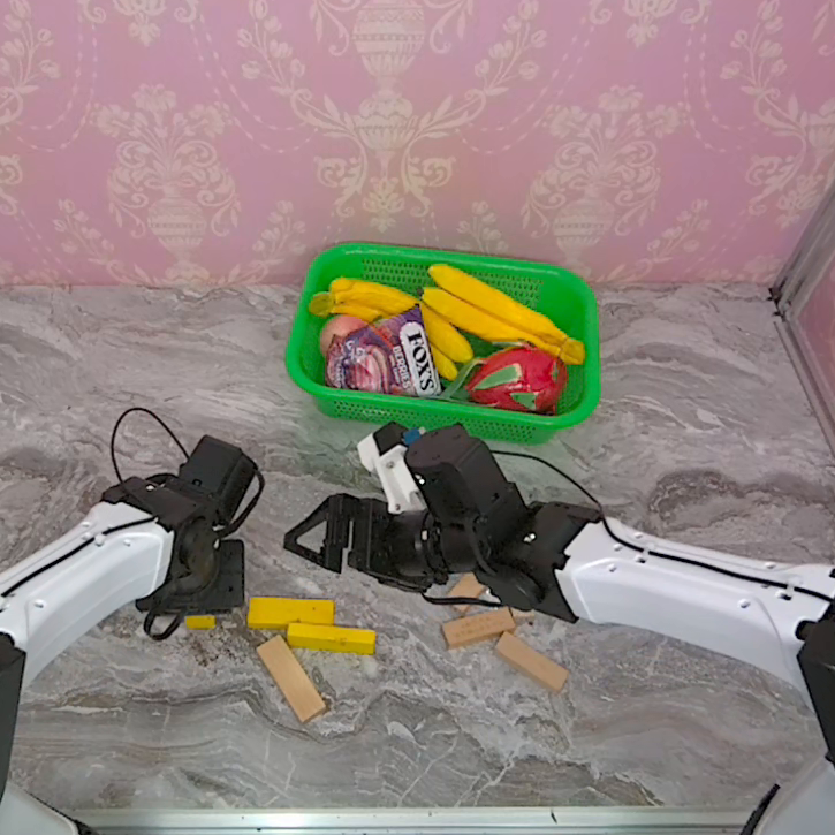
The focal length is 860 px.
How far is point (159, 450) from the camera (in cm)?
106.3
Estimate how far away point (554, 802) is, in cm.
81.2
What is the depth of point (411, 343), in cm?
107.4
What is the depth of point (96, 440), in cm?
107.5
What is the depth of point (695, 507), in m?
1.014
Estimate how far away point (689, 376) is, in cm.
114.1
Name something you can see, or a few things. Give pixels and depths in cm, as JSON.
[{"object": "natural wooden block near yellow", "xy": [305, 703], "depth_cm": 85.7}, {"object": "green plastic basket", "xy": [460, 341], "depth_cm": 109.8}, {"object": "purple snack packet", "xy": [395, 355], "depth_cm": 106.2}, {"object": "yellow block", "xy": [320, 638], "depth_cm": 88.4}, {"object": "red dragon fruit", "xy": [518, 378], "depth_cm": 101.8}]
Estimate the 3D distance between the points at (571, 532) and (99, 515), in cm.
34.7
